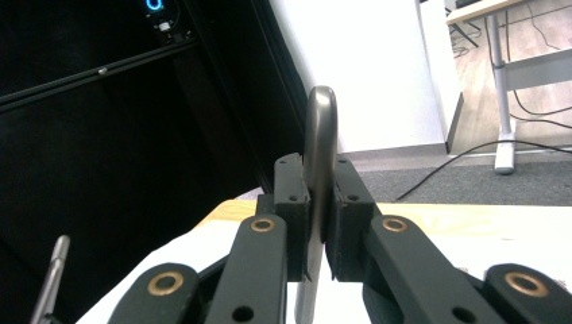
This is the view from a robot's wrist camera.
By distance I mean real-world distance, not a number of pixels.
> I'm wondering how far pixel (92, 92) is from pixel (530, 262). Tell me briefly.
Going straight from pixel (530, 262) to pixel (92, 92) covers 1335 mm.
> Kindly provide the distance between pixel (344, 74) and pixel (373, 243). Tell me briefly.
Pixel (344, 74) and pixel (373, 243) are 1783 mm apart.
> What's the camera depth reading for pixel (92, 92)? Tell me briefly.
Looking through the camera, pixel (92, 92) is about 1116 mm away.
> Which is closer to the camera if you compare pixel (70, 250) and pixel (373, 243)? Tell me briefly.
Depth-wise, of pixel (70, 250) and pixel (373, 243), the nearer is pixel (373, 243).
